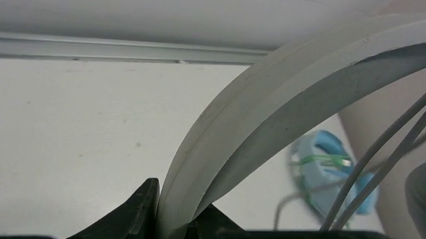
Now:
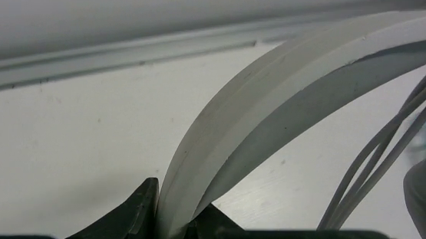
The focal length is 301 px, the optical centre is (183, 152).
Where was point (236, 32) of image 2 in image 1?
[163, 47]
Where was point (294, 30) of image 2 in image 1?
[211, 55]
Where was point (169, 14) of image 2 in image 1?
[105, 19]
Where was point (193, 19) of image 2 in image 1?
[126, 29]
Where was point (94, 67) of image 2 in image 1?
[27, 53]
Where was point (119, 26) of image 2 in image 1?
[56, 20]
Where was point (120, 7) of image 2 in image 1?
[60, 3]
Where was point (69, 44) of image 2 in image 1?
[2, 27]
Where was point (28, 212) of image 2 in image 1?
out of view
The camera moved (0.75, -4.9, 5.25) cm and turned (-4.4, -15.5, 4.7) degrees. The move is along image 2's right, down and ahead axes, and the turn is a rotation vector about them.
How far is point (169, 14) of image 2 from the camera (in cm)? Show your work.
In image 1: (105, 19)
Lens distortion: small
Without the rotation = (105, 19) rotated by (4.4, 15.5, -4.7) degrees = (175, 0)
Shift in y = 0 − 14 = -14 px
Pixels from centre = 0 − 152 = -152 px
Depth = (focal length × move down − pixels from centre × move ahead) ÷ shift = (301 × (-4.9) − (-152) × 5.25) ÷ (-14) = (-1474.9 − (-798)) ÷ (-14) = -676.9 ÷ (-14) = 48.4 cm
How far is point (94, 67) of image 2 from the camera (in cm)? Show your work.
In image 1: (27, 53)
Lens distortion: small
Without the rotation = (27, 53) rotated by (4.4, 15.5, -4.7) degrees = (109, 47)
Shift in y = 47 − 67 = -20 px
Pixels from centre = 47 − 152 = -105 px
Depth = (focal length × move down − pixels from centre × move ahead) ÷ shift = (301 × (-4.9) − (-105) × 5.25) ÷ (-20) = (-1474.9 − (-551.25)) ÷ (-20) = -923.65 ÷ (-20) = 46.2 cm
